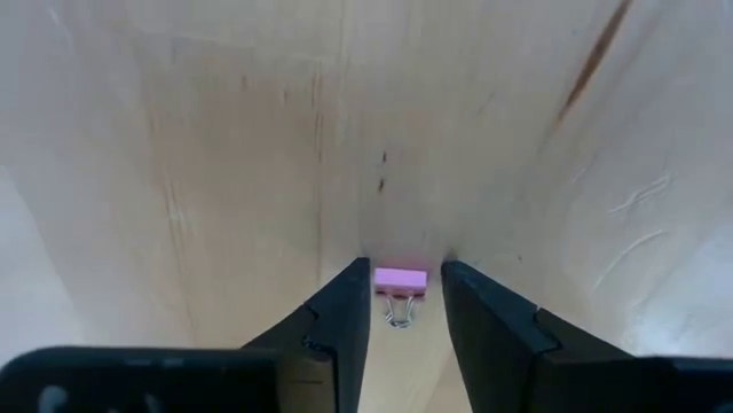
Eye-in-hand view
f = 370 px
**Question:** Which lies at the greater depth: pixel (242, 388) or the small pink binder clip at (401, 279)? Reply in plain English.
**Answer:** The small pink binder clip at (401, 279) is further away.

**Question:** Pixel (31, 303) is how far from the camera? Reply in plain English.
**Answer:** The camera is 0.130 meters from pixel (31, 303).

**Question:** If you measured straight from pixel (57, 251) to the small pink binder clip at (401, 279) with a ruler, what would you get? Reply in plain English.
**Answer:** That's roughly 0.108 meters.

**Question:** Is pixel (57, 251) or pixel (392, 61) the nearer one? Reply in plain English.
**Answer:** Looks like pixel (392, 61).

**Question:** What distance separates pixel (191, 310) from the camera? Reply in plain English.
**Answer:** 0.124 meters or so.

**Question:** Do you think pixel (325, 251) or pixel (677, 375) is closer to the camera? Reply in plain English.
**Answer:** I'd say pixel (677, 375).

